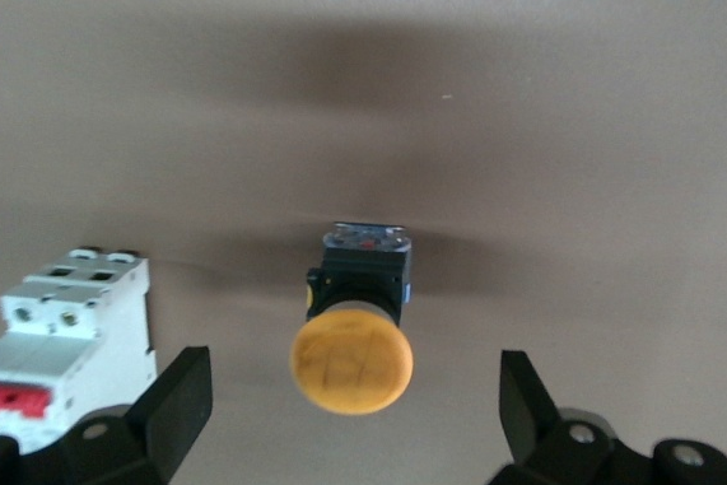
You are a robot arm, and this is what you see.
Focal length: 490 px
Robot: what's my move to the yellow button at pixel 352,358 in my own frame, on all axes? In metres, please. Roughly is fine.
Left by 0.00 metres, up by 0.01 metres, back by 0.01 metres
